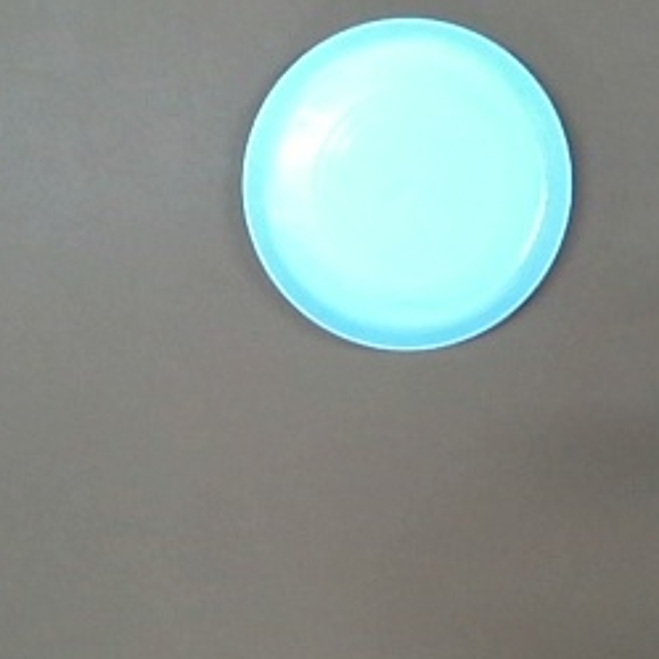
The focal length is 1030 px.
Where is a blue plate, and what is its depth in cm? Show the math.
Position in the image: (406, 157)
Endpoints: (407, 19), (407, 348)
Span in pixels = 348 − 19 = 329 px
True span ≈ 18.4 cm
Depth = focal length × true span / span in pixels = 1030 × 18.4 / 329 = 57.6 cm
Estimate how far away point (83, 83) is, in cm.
59.6
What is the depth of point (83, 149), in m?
0.601
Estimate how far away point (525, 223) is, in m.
0.585
